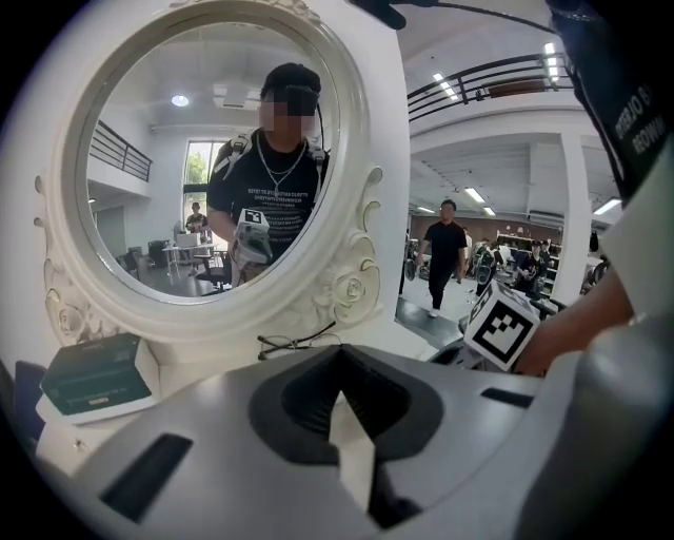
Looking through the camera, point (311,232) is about 239 millimeters away.
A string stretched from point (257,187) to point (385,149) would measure 285 millimeters.
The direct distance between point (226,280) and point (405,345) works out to 351 millimeters.
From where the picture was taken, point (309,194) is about 235 millimeters away.
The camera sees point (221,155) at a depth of 170 millimeters.
